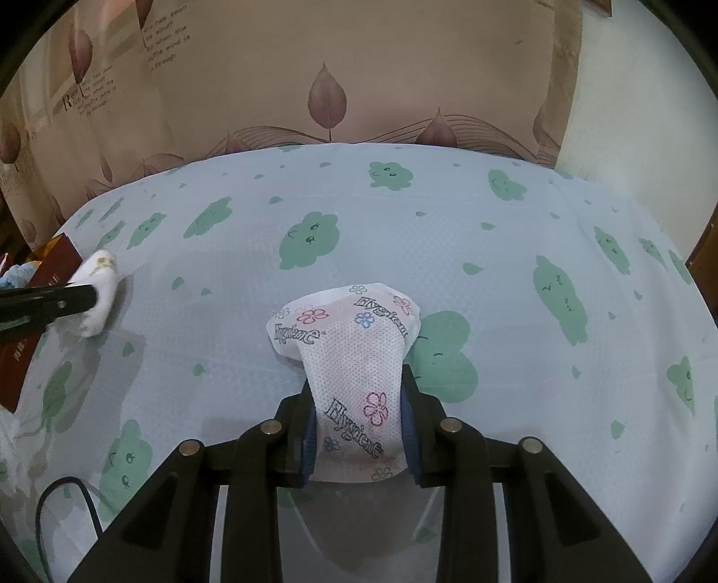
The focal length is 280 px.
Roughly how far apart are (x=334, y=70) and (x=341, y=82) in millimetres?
20

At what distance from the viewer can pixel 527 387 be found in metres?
0.115

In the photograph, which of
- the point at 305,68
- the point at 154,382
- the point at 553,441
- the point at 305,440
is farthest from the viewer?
the point at 305,68

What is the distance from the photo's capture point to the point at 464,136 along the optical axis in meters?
0.284

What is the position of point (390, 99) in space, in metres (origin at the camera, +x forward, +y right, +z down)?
(0.267, 0.040, -0.249)

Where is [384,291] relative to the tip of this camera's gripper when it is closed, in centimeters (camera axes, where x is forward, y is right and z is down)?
(0.5, 1.2, -4.2)

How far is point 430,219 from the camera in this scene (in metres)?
0.205

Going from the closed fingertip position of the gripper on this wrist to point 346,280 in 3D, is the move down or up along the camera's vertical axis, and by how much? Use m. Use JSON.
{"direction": "up", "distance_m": 0.051}

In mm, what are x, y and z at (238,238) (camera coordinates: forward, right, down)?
(204, -96, -53)

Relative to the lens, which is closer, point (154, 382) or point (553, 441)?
point (553, 441)

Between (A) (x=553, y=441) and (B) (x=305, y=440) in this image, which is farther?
(A) (x=553, y=441)

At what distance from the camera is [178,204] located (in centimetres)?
26.7

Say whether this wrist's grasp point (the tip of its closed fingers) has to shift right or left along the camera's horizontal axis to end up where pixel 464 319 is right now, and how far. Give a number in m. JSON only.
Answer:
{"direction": "right", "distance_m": 0.057}

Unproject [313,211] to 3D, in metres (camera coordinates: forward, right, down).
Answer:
(0.220, -0.037, -0.077)

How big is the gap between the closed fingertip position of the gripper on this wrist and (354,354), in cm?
3.1

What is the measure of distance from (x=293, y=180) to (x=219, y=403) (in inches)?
9.05

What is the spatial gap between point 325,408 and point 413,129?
335mm

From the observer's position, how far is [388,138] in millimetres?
310

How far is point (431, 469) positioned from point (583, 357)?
0.128 m

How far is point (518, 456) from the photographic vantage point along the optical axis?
61mm

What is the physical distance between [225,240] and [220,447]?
0.586ft

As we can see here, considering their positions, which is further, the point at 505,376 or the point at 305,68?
the point at 305,68

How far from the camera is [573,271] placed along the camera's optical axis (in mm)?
164

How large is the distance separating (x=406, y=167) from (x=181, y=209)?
0.836 feet

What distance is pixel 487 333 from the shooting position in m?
0.137

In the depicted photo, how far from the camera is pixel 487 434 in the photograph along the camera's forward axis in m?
0.103

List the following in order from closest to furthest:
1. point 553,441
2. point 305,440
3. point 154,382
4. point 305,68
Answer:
point 305,440 < point 553,441 < point 154,382 < point 305,68
